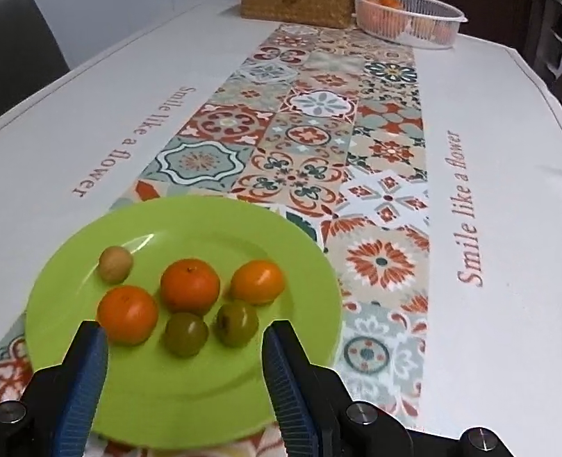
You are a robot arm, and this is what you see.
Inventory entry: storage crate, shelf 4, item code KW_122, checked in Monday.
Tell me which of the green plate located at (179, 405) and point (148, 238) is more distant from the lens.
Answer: point (148, 238)
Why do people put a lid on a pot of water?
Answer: A lid traps heat, so the water boils faster.
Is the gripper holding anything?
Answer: No, the gripper is open and isn't holding anything.
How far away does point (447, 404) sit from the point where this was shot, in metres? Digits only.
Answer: 0.256
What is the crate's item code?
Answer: The crate's item code is KW_122.
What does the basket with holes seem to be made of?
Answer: It seems to be made of plastic.
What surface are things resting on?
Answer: A white table with a patterned tile design
